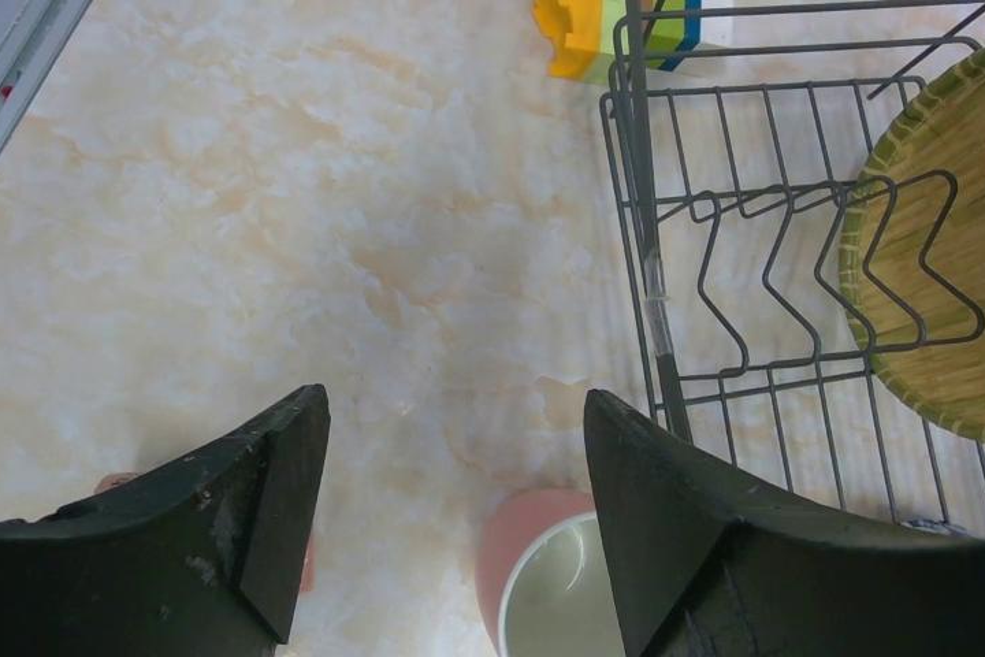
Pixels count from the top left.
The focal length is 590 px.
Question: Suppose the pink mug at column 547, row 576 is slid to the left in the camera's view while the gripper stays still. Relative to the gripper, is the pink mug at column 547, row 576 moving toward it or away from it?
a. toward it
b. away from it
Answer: a

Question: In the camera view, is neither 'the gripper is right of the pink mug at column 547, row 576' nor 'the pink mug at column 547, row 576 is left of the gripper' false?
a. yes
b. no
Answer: b

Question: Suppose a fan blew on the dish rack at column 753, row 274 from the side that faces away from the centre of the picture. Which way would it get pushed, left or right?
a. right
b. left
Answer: b

